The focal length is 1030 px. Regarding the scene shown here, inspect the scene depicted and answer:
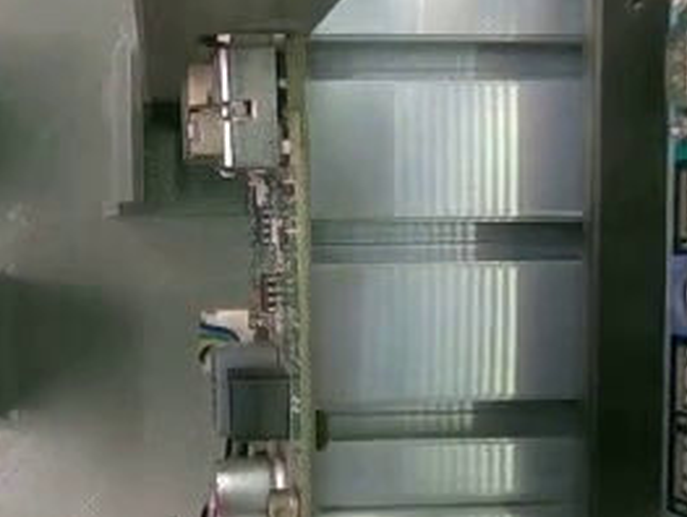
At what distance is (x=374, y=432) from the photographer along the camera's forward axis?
0.23 meters

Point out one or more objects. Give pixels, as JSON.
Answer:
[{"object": "gpu", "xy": [278, 327]}]

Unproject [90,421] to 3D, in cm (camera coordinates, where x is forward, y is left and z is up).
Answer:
(21.4, 5.4, -3.5)

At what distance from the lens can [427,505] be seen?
0.764 feet

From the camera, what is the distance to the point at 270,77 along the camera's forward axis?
0.12 m

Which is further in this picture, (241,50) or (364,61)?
(364,61)

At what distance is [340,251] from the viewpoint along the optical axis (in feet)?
0.75

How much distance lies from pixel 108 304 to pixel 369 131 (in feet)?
0.22

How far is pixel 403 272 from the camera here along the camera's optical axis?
23.2 centimetres

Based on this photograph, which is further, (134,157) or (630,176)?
(630,176)

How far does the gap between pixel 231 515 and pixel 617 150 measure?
5.05 inches

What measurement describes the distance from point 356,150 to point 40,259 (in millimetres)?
73

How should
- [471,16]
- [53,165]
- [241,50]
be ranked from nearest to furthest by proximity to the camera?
[241,50]
[53,165]
[471,16]

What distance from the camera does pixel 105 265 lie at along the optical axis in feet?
0.70

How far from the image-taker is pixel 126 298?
21.5 centimetres

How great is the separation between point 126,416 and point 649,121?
0.12 m

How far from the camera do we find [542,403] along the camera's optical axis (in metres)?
0.24

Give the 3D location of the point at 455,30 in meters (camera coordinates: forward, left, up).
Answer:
(0.235, -0.024, 0.049)
